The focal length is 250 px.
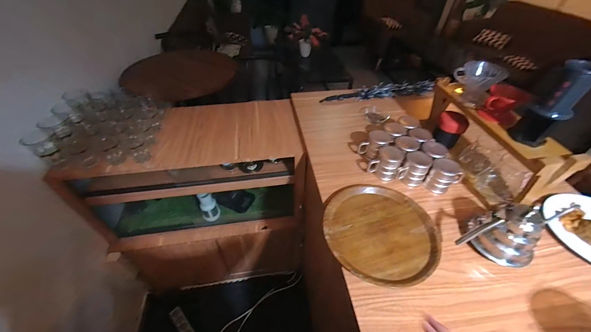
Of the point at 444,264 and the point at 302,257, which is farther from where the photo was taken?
the point at 302,257

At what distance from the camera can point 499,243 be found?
1.979 ft

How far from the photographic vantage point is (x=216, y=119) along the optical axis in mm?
1062

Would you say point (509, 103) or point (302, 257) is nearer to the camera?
point (509, 103)

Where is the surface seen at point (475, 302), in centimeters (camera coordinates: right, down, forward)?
(39.7, 30.3, 54.7)

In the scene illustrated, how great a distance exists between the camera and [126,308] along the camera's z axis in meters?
1.285

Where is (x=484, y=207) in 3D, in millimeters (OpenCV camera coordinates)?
(548, 119, 720)

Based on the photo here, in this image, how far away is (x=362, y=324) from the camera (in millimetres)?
511

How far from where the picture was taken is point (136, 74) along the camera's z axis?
4.085 ft

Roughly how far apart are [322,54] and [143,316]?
2.487 metres

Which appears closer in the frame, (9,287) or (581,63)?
(581,63)

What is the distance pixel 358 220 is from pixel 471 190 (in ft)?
1.234

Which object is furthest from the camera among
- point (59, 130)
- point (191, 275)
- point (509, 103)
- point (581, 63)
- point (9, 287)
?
point (191, 275)

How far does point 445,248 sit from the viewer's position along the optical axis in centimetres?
64.0

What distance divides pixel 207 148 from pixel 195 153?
0.047 meters

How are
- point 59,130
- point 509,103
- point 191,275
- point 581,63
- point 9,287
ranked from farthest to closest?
point 191,275
point 9,287
point 59,130
point 509,103
point 581,63

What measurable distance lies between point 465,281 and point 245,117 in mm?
921

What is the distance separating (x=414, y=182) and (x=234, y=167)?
68.4 centimetres

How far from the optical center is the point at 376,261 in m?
0.596

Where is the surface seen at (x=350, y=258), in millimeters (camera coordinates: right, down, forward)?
(133, 223, 598)

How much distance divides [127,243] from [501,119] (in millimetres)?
1528

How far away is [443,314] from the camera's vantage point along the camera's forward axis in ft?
1.705

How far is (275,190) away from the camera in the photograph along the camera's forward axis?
4.400ft
